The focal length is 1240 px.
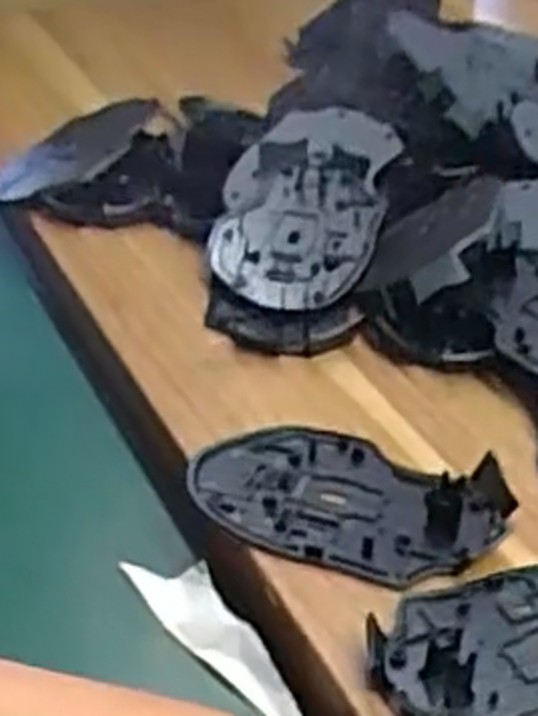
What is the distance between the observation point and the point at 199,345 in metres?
0.541

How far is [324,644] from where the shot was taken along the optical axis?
1.280 ft

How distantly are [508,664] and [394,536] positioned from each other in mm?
66

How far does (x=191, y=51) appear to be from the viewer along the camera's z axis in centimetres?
90.8

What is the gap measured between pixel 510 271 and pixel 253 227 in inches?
5.07

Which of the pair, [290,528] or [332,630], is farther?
[290,528]

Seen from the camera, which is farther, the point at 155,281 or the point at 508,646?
the point at 155,281

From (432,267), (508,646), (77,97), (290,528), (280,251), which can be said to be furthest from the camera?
(77,97)

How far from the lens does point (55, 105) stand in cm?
81.4

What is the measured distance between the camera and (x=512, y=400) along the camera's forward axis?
51.1cm

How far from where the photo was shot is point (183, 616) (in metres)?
0.438

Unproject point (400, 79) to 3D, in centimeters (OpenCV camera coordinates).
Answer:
(7.6, -15.9, 72.9)

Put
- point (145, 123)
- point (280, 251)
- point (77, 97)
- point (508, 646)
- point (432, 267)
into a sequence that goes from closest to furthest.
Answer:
point (508, 646), point (432, 267), point (280, 251), point (145, 123), point (77, 97)

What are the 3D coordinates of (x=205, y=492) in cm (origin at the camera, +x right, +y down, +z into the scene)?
(-2.3, 5.0, 45.5)

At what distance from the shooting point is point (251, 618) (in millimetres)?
418

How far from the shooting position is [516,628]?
0.399 m

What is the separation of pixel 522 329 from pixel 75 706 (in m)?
0.285

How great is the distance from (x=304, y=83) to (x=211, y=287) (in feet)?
0.911

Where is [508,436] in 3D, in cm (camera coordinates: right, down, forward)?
(9.6, 3.2, 49.5)

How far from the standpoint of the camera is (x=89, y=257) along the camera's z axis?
612mm

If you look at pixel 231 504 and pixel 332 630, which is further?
pixel 231 504

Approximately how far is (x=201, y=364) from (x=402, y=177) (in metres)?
0.180
